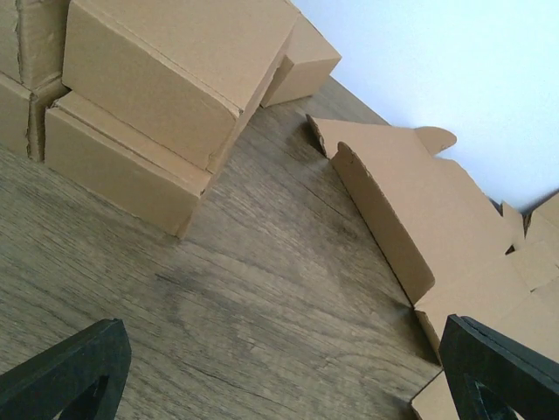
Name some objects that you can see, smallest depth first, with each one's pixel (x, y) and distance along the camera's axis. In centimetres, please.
brown cardboard box: [32, 32]; 15.7 cm
brown cardboard box: [189, 76]; 17.1 cm
brown cardboard box: [22, 110]; 18.2 cm
brown cardboard box: [86, 144]; 19.0 cm
brown cardboard box: [309, 59]; 35.7 cm
unfolded cardboard box: [450, 250]; 42.1 cm
brown cardboard box: [429, 220]; 43.6 cm

